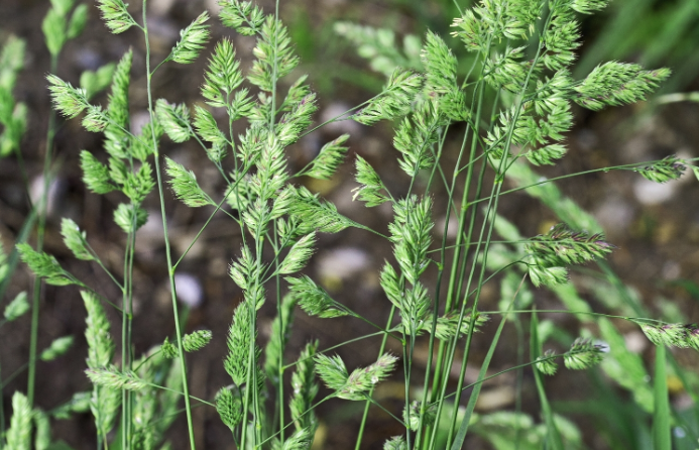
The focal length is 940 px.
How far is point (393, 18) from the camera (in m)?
0.466
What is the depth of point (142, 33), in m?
0.446
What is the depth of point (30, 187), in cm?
40.1
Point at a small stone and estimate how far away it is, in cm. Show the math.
Position in the image: (342, 262)
Edges: (318, 267), (369, 257)
Span in pixels = √((369 − 318)² + (267 − 257)²) = 52 px
Actual span ≈ 2.3 cm
Distance = focal length × actual span ÷ span in pixels = 940 × 2.3 ÷ 52 = 41.6 cm
